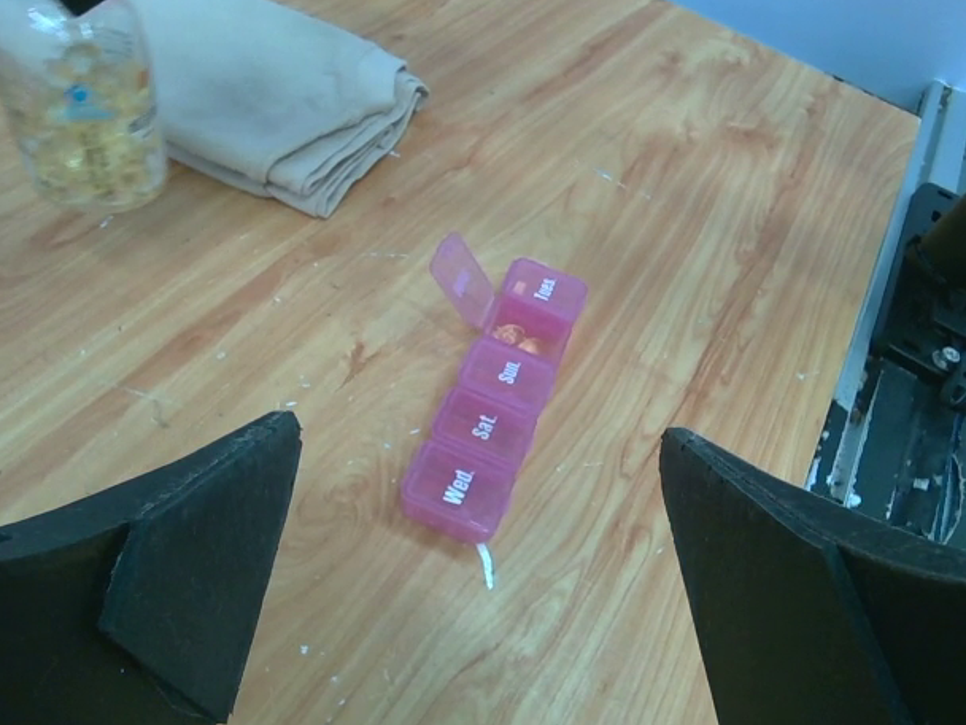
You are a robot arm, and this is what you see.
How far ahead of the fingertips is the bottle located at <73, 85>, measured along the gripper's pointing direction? ~11.9 centimetres
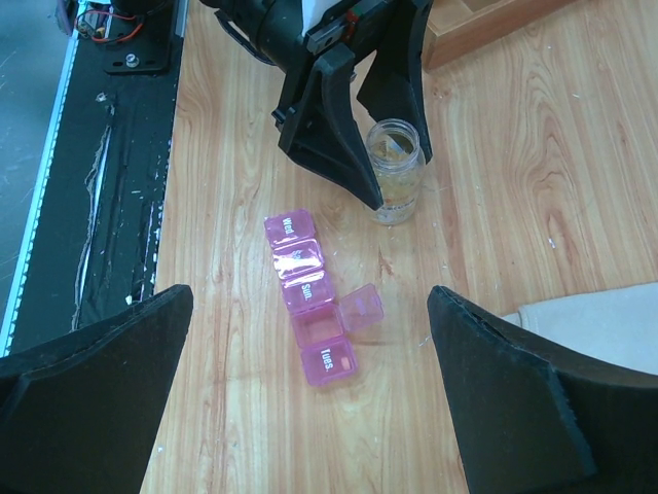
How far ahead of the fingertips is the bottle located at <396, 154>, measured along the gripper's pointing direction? ~15.0 centimetres
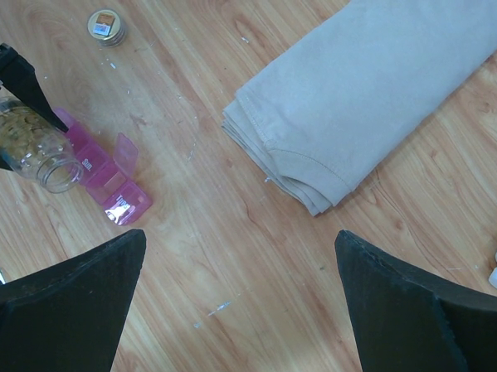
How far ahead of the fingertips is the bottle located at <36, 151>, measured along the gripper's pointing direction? ~12.3 centimetres
